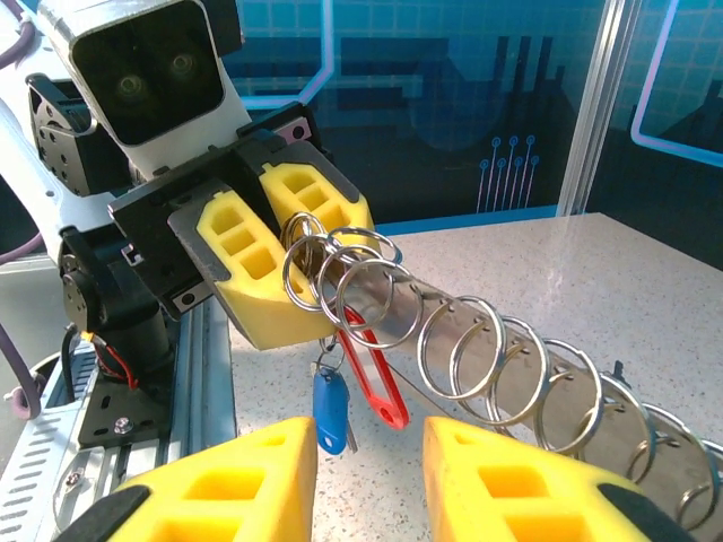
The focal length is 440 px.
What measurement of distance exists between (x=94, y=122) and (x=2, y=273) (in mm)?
494

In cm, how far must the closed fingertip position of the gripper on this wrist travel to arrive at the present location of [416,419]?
31.7

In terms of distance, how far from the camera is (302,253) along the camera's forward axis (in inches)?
5.67

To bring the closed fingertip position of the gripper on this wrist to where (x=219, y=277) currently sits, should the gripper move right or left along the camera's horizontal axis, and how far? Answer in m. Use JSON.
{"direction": "left", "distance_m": 0.048}

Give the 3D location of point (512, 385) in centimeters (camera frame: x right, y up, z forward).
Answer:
(3.0, -2.2, 8.9)

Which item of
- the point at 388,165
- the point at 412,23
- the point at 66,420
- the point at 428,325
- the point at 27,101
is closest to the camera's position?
the point at 428,325

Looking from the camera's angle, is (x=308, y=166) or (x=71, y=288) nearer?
(x=308, y=166)

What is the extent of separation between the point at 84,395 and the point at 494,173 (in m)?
0.727

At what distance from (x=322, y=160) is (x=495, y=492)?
131 mm

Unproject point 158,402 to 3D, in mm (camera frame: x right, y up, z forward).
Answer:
(-183, -113, 392)

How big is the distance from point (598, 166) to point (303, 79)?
582mm

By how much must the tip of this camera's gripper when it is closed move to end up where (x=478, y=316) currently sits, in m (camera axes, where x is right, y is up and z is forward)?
(0.023, 0.026, 0.002)

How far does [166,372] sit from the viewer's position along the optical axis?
16.67 inches

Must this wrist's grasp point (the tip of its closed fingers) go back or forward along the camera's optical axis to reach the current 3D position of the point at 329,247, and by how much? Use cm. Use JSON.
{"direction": "forward", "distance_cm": 3.8}

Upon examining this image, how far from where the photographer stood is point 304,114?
20.2 centimetres

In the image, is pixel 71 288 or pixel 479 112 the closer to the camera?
pixel 71 288

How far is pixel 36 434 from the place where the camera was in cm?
36.9

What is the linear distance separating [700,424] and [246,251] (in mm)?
442

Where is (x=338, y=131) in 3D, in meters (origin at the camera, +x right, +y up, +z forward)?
(-0.040, 0.231, 0.707)

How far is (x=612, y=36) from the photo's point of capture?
74.0 centimetres

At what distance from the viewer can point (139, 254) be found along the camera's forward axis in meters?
0.176

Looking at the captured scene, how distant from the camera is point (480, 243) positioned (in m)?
0.721

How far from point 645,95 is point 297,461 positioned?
0.885 meters

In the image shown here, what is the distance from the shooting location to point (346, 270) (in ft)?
0.411

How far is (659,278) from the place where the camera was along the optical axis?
0.625 m

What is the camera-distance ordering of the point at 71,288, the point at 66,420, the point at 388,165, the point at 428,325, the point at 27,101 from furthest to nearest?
the point at 388,165, the point at 66,420, the point at 71,288, the point at 27,101, the point at 428,325

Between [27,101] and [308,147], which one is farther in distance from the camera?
[27,101]
